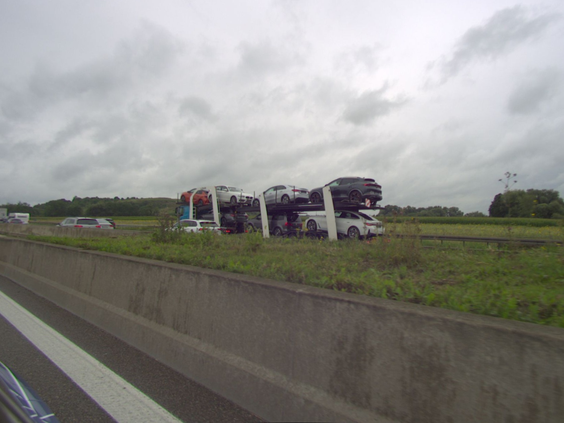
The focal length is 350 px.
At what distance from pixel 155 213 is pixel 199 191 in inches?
800

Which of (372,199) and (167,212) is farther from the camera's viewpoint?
(372,199)

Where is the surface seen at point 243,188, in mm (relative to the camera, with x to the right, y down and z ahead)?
(-2889, -1688, 26748)

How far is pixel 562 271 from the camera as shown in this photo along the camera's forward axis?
3.24 m

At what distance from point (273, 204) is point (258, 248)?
640 inches

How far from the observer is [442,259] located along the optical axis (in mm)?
3986

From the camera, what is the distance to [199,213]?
1115 inches

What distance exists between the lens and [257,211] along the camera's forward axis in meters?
23.2

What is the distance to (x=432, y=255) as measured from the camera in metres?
4.04

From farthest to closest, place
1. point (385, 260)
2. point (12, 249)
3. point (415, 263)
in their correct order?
point (12, 249) > point (385, 260) > point (415, 263)

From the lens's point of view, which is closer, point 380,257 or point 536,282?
point 536,282

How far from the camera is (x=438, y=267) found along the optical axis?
368 cm

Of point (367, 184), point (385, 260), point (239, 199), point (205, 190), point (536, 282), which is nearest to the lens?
point (536, 282)

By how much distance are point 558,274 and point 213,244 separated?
4977 mm

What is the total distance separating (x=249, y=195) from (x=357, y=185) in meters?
9.10

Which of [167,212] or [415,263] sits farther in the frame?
[167,212]

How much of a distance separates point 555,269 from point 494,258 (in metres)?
0.92

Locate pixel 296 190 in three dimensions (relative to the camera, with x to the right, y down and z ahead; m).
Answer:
(0.87, -1.28, 21.38)

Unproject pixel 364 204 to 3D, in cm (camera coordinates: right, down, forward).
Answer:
(415, -32, 1750)

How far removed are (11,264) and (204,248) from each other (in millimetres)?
5565

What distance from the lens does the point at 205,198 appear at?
27.6m

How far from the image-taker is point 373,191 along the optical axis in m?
17.6

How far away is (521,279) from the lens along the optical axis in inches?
114
